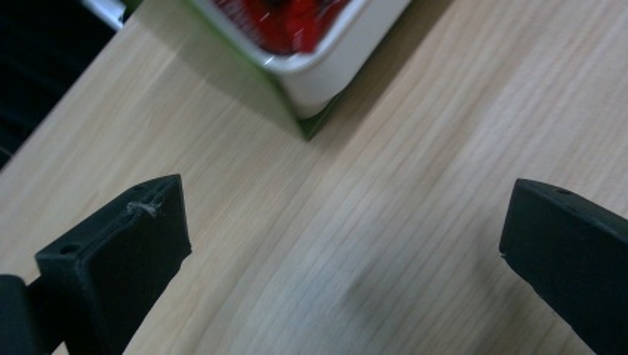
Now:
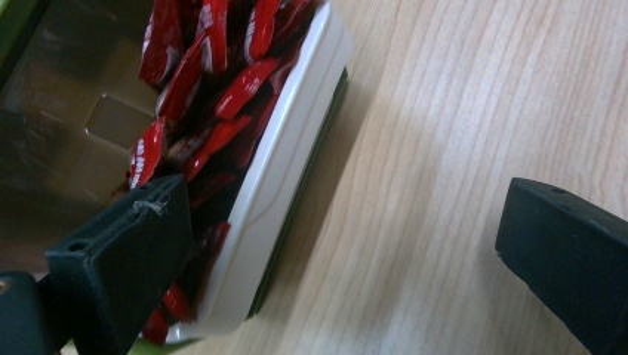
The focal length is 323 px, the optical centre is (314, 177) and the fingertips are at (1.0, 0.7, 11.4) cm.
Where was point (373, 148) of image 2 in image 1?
[475, 6]
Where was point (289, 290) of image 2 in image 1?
[350, 123]
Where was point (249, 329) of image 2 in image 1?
[298, 151]
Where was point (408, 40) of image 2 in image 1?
out of view
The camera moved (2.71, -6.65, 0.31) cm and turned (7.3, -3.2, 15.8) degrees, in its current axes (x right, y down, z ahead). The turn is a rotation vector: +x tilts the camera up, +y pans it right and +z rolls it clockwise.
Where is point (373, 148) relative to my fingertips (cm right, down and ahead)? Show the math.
Match in image 1: (475, 6)
Lens distortion: small
With the camera's turn undone = (475, 6) rotated by (-7.3, 3.2, -15.8) degrees = (441, 14)
Shift in y = 14 − 148 = -134 px
Pixels from centre = 14 − 177 = -163 px
Depth = (focal length × move down − pixels from centre × move ahead) / shift = (323 × (-6.65) − (-163) × 0.31) / (-134) = (-2147.95 − (-50.53)) / (-134) = -2097.42 / (-134) = 15.7 cm
Right of the camera = (x − centre x) × depth / focal length = (373 − 314) × 15.7 / 323 = 2.9 cm
Down from the camera = (y − centre y) × depth / focal length = (148 − 177) × 15.7 / 323 = -1.4 cm
Offset = (right, down, depth) − fingertips = (2.9, -1.4, 15.7) − (1.0, 0.7, 11.4) = (1.9, -2.1, 4.3) cm
Between the fingers? no
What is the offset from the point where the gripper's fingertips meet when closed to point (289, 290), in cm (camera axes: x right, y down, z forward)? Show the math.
Match in image 1: (350, 123)
Lens distortion: small
With the camera's turn undone = (350, 123) rotated by (-7.3, 3.2, -15.8) degrees = (357, 154)
Shift in y = 154 − 290 = -136 px
Pixels from centre = 154 − 177 = -23 px
Depth = (focal length × move down − pixels from centre × move ahead) / shift = (323 × (-6.65) − (-23) × 0.31) / (-136) = (-2147.95 − (-7.13)) / (-136) = -2140.82 / (-136) = 15.7 cm
Right of the camera = (x − centre x) × depth / focal length = (289 − 314) × 15.7 / 323 = -1.2 cm
Down from the camera = (y − centre y) × depth / focal length = (290 − 177) × 15.7 / 323 = 5.5 cm
Offset = (right, down, depth) − fingertips = (-1.2, 5.5, 15.7) − (1.0, 0.7, 11.4) = (-2.2, 4.8, 4.3) cm
Between the fingers? no
